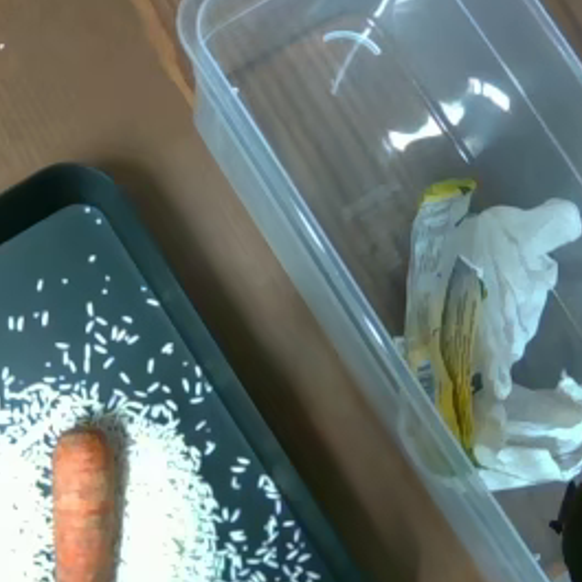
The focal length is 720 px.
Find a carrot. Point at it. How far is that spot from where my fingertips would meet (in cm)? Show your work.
Where the fingertips would meet: pixel (216, 517), depth ≈ 9.5 cm
Carrot: pixel (84, 475), depth ≈ 31.1 cm
Ahead = object depth - fingertip depth = 31.1 - 9.5 = 21.6 cm
Right of the fingertips ≈ -6.0 cm
Down from the fingertips ≈ 5.8 cm
Total distance = sqrt(ahead^2 + right^2 + down^2) = sqrt(21.6^2 + (-6.0)^2 + 5.8^2) = 23.2 cm
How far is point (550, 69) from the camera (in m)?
0.295
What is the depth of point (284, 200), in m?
0.266
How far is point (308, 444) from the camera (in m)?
0.350
